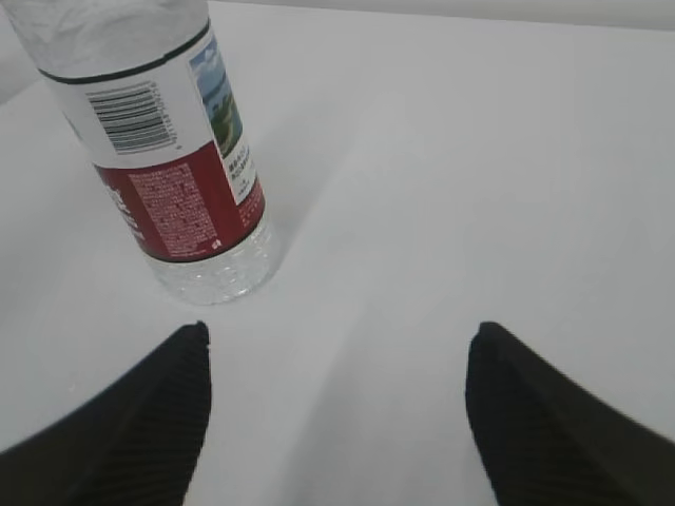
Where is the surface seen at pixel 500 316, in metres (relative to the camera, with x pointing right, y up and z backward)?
(0.070, -0.036, -0.226)

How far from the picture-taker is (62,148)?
14.86 inches

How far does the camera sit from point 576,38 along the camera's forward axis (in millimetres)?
395

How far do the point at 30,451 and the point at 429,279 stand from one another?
196 millimetres

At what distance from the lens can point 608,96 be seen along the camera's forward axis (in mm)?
335

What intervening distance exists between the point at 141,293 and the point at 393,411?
0.465 ft

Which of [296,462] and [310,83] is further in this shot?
[310,83]

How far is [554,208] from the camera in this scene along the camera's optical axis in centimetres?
26.9

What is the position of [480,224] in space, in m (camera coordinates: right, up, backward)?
(0.073, 0.005, -0.268)

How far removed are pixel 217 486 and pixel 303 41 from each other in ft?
1.219

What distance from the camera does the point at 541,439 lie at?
0.082 metres

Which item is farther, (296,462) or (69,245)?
(69,245)

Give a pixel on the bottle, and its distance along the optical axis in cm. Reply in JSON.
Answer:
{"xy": [174, 158], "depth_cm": 18.9}

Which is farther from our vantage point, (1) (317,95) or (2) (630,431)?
(1) (317,95)

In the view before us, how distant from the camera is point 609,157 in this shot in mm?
292

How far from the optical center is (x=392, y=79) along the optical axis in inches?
15.23

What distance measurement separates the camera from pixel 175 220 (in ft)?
0.679

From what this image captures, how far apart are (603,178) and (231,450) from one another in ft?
0.755
